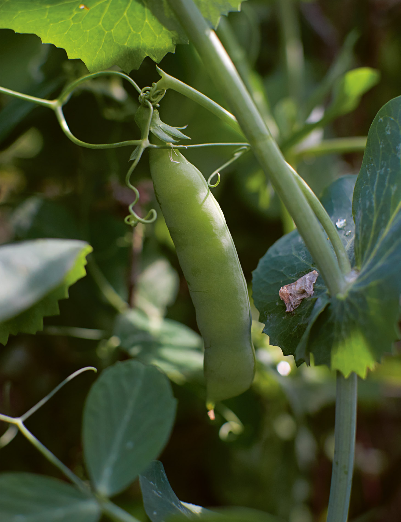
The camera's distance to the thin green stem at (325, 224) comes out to 19.2 centimeters.
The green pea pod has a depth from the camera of 19.7 centimeters.
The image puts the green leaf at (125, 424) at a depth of 18.2 centimeters.
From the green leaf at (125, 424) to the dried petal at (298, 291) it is 6.9 centimeters.
